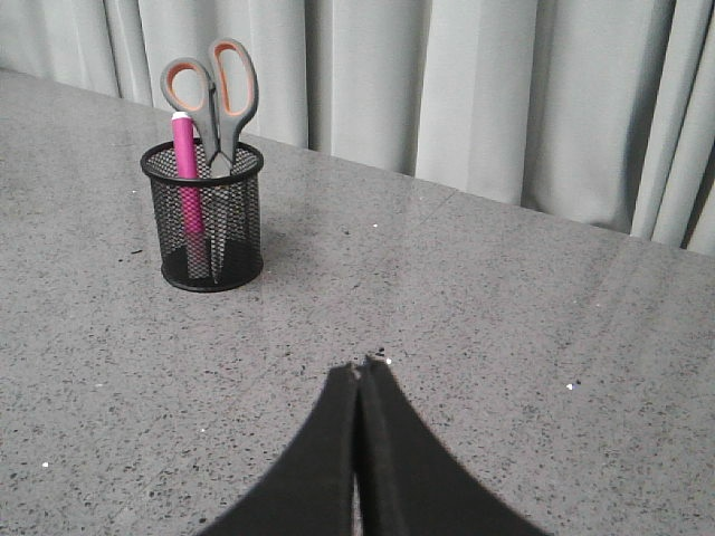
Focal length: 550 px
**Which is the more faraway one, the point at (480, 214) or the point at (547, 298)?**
The point at (480, 214).

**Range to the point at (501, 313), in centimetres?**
44.5 cm.

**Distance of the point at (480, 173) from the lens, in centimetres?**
61.4 cm.

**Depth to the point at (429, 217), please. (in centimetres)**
57.9 cm.

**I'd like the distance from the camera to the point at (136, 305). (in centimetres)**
41.6 cm.

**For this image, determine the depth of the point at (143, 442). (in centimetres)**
31.4 cm.

